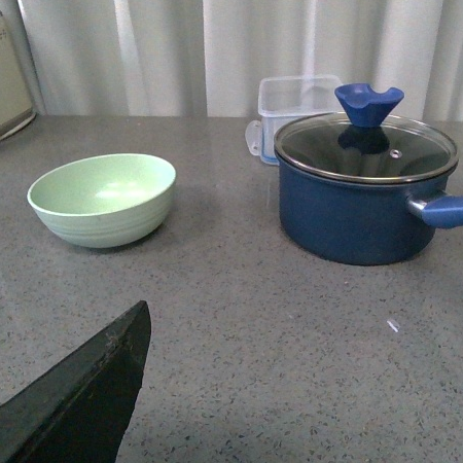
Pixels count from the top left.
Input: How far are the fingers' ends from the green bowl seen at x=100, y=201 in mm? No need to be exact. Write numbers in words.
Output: Three hundred eighty-four millimetres.
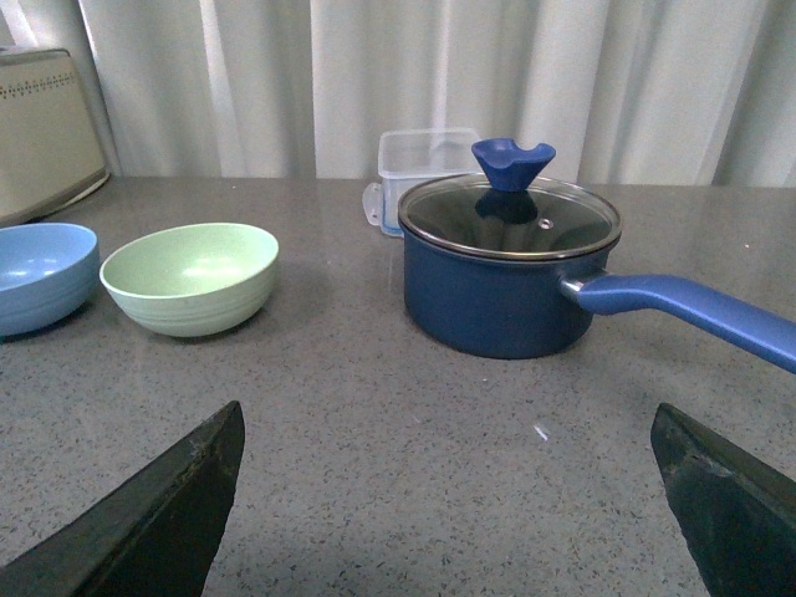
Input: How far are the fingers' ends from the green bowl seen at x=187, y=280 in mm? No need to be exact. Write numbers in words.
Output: Three hundred eighty-two millimetres.
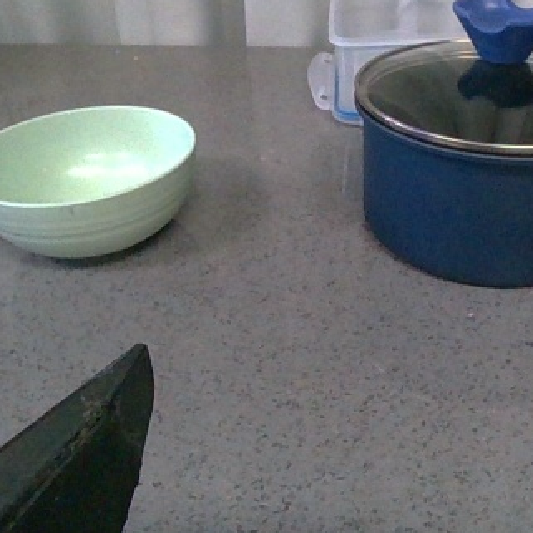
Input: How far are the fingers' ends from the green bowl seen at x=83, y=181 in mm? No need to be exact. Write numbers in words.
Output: Three hundred eighty-four millimetres.
